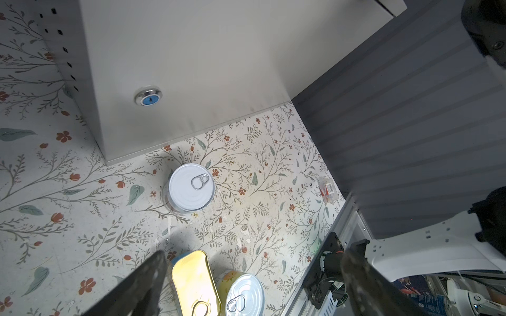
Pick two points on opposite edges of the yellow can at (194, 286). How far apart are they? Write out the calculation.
Real size ≈ 5.4 cm
Opposite edges: (176, 292), (213, 281)
Size in pixels = √((213 − 176)² + (292 − 281)²) = 39 px
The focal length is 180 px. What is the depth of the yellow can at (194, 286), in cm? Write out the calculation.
Distance = focal length × real size ÷ size in pixels = 180 × 5.4 ÷ 39 = 24.9 cm
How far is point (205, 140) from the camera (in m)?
0.403
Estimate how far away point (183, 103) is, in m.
0.232
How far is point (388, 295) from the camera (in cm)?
6.4
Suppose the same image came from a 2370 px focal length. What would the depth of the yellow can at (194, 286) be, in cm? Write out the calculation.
Distance = focal length × real size ÷ size in pixels = 2370 × 5.4 ÷ 39 = 328.2 cm
